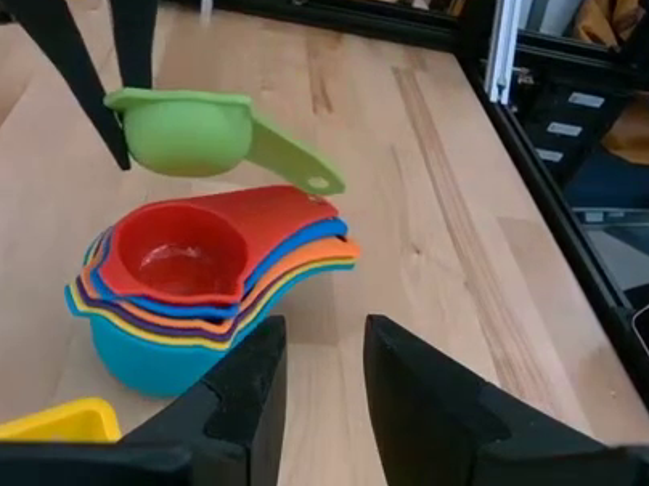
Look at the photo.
1. how far between point (x=439, y=209) and point (x=606, y=196)
A: 84 cm
B: 327 cm
C: 166 cm
A
2. Point (x=627, y=462) closer than point (x=606, y=196)?
A: Yes
B: No
A
3. what depth is point (x=421, y=246) at
A: 37 cm
B: 23 cm
A
4. In this picture, how far from the camera is point (x=439, y=209)?
A: 12 cm
B: 41 cm
C: 22 cm
D: 77 cm
B
5. As seen in the photo, which lies farther from the camera: point (x=73, y=194) or point (x=342, y=400)?
A: point (x=342, y=400)
B: point (x=73, y=194)
B
6. If I'm looking through this camera, how far away is point (x=318, y=473)?
A: 38 cm
B: 15 cm
C: 24 cm
C
7. How far are point (x=318, y=473) and point (x=421, y=246) from each other?
A: 60 cm
B: 18 cm
C: 33 cm
B
